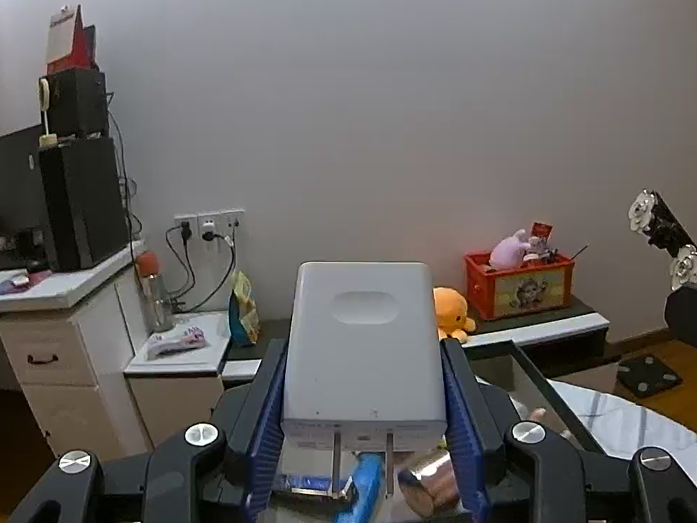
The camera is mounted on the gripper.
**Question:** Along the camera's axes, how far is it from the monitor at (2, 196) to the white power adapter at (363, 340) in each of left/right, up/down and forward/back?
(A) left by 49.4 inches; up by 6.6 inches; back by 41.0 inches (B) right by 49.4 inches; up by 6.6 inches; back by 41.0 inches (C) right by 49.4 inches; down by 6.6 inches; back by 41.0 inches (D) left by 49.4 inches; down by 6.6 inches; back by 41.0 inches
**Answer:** C

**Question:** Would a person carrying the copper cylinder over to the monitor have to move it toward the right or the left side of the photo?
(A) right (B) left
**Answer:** B

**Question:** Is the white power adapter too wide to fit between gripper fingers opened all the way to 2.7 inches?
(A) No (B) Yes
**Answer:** A

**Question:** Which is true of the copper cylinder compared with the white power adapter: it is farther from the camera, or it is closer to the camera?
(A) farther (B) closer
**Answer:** A

